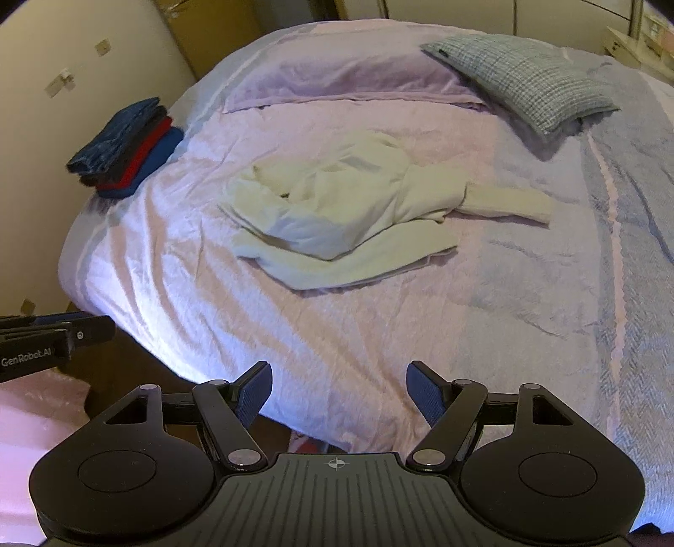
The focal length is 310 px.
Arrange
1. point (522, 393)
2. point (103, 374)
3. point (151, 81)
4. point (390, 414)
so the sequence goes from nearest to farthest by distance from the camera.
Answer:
point (522, 393) < point (390, 414) < point (103, 374) < point (151, 81)

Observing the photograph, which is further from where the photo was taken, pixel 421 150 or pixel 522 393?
pixel 421 150

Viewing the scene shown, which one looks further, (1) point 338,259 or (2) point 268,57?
(2) point 268,57

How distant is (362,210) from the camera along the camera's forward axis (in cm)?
46.2

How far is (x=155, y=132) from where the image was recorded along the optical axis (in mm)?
752

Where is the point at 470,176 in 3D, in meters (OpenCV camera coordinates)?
(0.260, -0.217, 0.523)

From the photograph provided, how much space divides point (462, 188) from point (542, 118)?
269mm

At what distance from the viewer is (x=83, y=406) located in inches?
40.82

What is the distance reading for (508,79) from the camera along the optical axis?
49.1 centimetres

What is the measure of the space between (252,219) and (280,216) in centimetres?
9.9

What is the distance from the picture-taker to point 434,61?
61.3cm

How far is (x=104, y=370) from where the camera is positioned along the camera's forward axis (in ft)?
3.878

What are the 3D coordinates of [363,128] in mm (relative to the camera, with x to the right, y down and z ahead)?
(73, -381, 662)

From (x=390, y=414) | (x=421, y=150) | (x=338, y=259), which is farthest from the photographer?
(x=421, y=150)

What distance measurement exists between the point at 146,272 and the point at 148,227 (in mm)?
148

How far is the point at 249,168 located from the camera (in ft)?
2.089

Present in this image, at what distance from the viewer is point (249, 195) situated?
1.952ft

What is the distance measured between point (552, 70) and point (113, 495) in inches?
34.42

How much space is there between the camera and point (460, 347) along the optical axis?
383mm

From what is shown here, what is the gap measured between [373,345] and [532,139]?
0.573 meters

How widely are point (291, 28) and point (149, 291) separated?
4.517 ft

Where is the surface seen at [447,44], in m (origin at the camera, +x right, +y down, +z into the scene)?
(0.292, -0.626, 0.573)

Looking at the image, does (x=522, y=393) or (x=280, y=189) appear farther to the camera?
(x=280, y=189)
